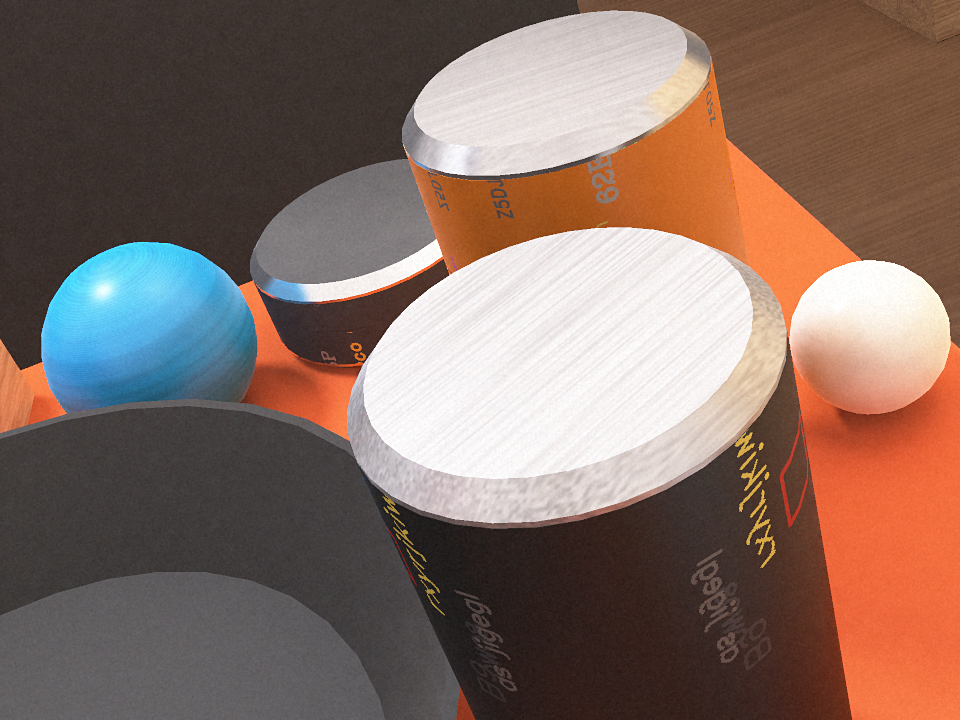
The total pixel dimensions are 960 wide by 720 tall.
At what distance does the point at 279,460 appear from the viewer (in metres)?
0.318

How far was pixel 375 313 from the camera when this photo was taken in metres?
0.387

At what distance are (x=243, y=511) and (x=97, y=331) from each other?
0.074m

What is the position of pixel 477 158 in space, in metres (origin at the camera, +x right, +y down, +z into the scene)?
(0.000, -0.039, 0.233)

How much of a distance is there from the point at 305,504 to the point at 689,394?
0.174m

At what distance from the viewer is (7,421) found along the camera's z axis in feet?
1.379

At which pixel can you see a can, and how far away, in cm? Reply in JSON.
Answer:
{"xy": [347, 263], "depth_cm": 39.3}

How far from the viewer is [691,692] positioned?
0.175 m

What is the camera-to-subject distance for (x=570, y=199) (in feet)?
0.758

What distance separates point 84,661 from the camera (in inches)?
12.84

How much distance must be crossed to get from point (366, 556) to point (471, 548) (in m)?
0.136

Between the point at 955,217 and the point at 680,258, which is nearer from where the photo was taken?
the point at 680,258

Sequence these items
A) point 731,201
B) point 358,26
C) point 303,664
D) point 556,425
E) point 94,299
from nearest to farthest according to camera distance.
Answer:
point 556,425
point 731,201
point 303,664
point 94,299
point 358,26

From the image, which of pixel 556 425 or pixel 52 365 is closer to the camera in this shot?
pixel 556 425

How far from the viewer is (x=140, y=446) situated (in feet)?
1.122

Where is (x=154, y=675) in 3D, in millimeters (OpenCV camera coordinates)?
(-84, 82, 314)

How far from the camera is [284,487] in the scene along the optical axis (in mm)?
319

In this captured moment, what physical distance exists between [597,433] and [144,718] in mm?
194
